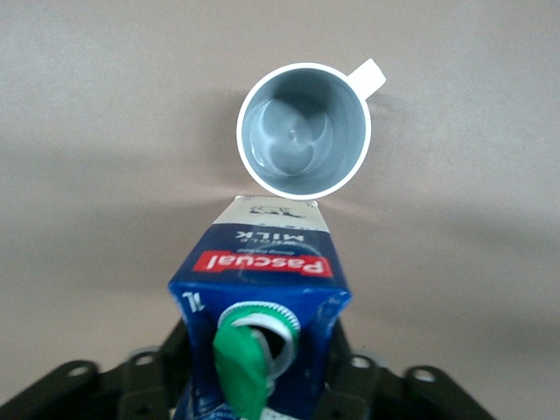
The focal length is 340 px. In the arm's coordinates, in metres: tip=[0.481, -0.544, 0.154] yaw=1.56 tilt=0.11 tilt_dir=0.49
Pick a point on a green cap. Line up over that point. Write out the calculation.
Green cap: pixel (241, 359)
Going straight down, the gripper lands at: (261, 341)
Gap right in the picture ≈ -0.005 m
Gap up in the picture ≈ 0.024 m (measured parallel to the ground, though from here the point appears below the landing spot)
Picture right, in the arm's axes = (cos(yaw), sin(yaw)) = (cos(1.56), sin(1.56)) = (0.011, 1.000)
Picture up, in the arm's axes = (-sin(yaw), cos(yaw)) = (-1.000, 0.011)
Move = gap right × picture right + gap up × picture up = -0.005 × (0.011, 1.000) + 0.024 × (-1.000, 0.011) = (-0.024, -0.005) m
New position = tip + move = (0.481, -0.544) + (-0.024, -0.005) = (0.457, -0.549) m
Length of the move = √((-0.024)² + (-0.005)²) = 0.025 m
Lined up before the move (within 0.02 m)? 0.025 ≥ 0.02, so no
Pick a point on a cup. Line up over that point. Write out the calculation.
Cup: pixel (304, 130)
Going straight down, the gripper lands at: (261, 341)
Gap right in the picture ≈ 0.039 m
Gap up in the picture ≈ 0.107 m
Picture right, in the arm's axes = (cos(yaw), sin(yaw)) = (cos(1.56), sin(1.56)) = (0.011, 1.000)
Picture up, in the arm's axes = (-sin(yaw), cos(yaw)) = (-1.000, 0.011)
Move = gap right × picture right + gap up × picture up = 0.039 × (0.011, 1.000) + 0.107 × (-1.000, 0.011) = (-0.107, 0.040) m
New position = tip + move = (0.481, -0.544) + (-0.107, 0.040) = (0.374, -0.504) m
Length of the move = √((-0.107)² + 0.040²) = 0.114 m
Lined up before the move (within 0.02 m)? 0.114 ≥ 0.02, so no
